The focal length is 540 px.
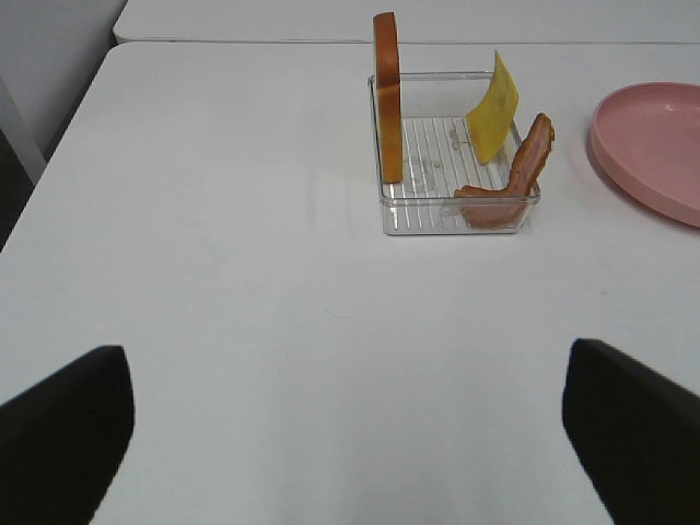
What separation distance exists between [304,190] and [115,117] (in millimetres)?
233

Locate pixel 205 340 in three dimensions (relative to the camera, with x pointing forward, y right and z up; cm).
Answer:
(40.4, -10.7, -7.6)

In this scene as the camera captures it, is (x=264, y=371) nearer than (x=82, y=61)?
Yes

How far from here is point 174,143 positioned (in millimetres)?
554

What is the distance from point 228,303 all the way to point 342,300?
3.57 inches

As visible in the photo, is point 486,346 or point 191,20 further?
point 191,20

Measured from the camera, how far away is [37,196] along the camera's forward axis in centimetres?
50.1

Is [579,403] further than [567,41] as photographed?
No

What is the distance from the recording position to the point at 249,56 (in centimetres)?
66.9

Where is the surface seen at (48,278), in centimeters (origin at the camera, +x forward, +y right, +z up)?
(44.0, -24.1, -3.2)

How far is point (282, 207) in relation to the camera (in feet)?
1.636

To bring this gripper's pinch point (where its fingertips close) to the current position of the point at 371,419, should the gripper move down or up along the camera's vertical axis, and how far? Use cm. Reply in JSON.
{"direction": "down", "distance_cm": 9.0}

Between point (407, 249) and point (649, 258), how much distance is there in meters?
0.205

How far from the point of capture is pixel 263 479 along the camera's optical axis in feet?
1.113

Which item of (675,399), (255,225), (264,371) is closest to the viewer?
(675,399)

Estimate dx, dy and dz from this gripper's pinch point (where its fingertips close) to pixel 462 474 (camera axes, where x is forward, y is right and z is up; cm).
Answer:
(22.2, 7.2, -11.7)

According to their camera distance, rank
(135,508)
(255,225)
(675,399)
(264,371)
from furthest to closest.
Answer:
(255,225) > (264,371) > (135,508) > (675,399)

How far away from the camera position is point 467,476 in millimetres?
342

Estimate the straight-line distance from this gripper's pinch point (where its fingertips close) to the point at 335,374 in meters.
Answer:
0.275

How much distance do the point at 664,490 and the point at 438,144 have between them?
19.52 inches

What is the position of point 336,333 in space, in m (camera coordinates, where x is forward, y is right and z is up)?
(0.410, -0.009, -0.072)

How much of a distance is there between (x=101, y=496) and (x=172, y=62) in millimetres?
628

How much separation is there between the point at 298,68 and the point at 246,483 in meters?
0.476

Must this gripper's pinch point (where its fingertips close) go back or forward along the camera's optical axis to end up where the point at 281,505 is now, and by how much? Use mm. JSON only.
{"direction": "forward", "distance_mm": 208}

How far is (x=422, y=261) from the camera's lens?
45.9 cm

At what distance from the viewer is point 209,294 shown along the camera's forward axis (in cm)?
43.1

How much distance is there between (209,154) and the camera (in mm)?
545
